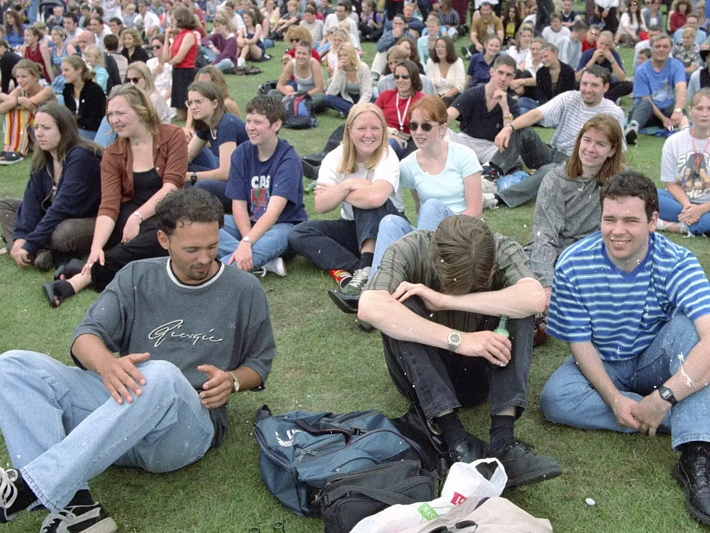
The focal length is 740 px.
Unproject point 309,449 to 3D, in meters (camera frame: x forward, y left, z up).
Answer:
(3.28, 0.20, -0.81)

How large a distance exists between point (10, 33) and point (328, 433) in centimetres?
1641

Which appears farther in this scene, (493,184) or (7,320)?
(493,184)

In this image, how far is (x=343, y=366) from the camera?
4464 mm

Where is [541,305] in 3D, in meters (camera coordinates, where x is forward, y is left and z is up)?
(3.43, -0.86, -0.18)

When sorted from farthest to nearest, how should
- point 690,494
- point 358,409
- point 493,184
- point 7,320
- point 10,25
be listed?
point 10,25 > point 493,184 > point 7,320 > point 358,409 > point 690,494

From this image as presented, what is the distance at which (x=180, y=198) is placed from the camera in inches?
135

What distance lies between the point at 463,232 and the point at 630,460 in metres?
1.37

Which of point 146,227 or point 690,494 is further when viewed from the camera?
point 146,227

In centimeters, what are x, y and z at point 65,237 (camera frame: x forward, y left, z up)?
(585, 230, 23)

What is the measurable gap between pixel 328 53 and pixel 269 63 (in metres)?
3.43

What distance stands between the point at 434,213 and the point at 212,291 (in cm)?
191

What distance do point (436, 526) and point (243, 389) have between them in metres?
1.14

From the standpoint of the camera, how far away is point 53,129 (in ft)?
18.6

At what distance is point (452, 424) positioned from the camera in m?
3.39

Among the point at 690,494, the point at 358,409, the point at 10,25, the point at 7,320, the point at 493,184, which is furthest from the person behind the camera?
the point at 10,25

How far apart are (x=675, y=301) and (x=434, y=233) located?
1.19 meters

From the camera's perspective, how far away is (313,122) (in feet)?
35.3

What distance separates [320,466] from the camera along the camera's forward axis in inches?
125

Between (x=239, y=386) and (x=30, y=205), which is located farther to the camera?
(x=30, y=205)

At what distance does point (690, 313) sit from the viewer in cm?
342

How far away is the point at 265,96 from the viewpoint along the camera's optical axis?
584 centimetres

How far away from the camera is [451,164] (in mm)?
5346
